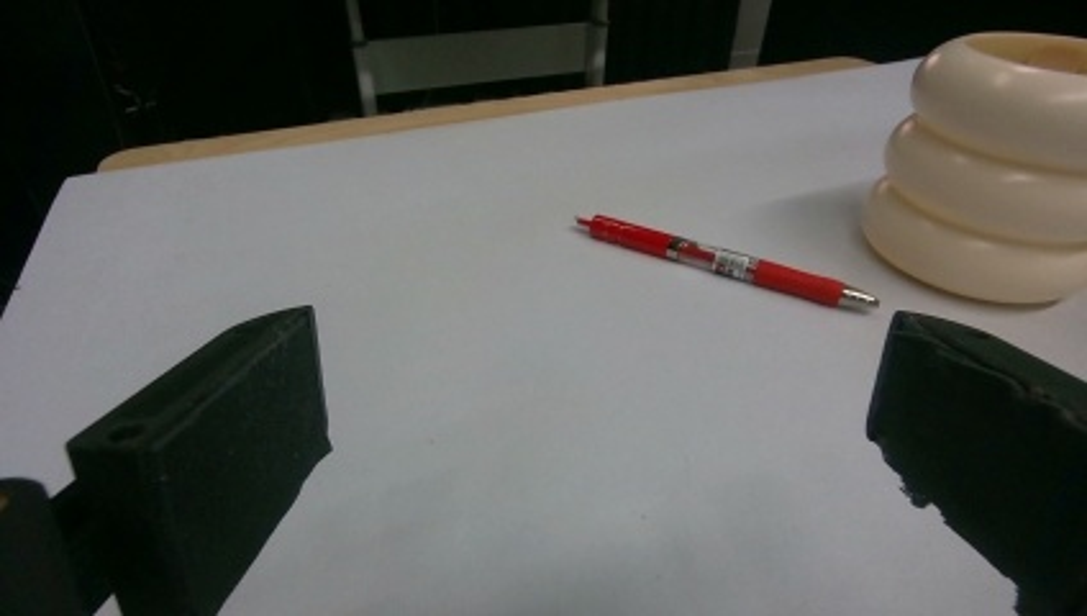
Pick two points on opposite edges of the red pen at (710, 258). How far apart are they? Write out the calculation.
True size ≈ 14.9 cm
Endpoints: (577, 220), (878, 306)
Size in pixels = √((878 - 577)² + (306 - 220)²) = 313 px
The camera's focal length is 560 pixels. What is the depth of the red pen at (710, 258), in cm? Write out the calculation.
Distance = focal length · true size / size in pixels = 560 · 14.9 / 313 = 26.7 cm
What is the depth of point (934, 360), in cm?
7.6
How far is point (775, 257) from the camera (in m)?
0.289
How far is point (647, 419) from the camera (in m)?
0.202
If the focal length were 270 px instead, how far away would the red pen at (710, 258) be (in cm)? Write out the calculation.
Distance = focal length · true size / size in pixels = 270 · 14.9 / 313 = 12.9 cm
